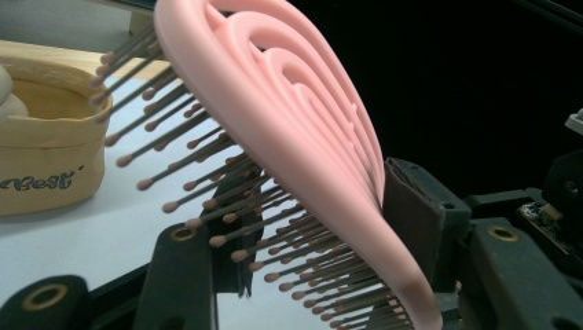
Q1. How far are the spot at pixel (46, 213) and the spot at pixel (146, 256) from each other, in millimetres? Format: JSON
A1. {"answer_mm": 71}

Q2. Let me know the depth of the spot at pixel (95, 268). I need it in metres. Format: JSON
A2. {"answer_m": 0.187}

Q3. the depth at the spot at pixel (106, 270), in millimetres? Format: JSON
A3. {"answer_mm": 189}

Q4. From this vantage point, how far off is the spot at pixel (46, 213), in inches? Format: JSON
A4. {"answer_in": 7.8}

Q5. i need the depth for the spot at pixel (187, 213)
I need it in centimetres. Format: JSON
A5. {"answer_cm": 25.1}

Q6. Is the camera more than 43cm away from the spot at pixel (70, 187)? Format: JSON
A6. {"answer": false}

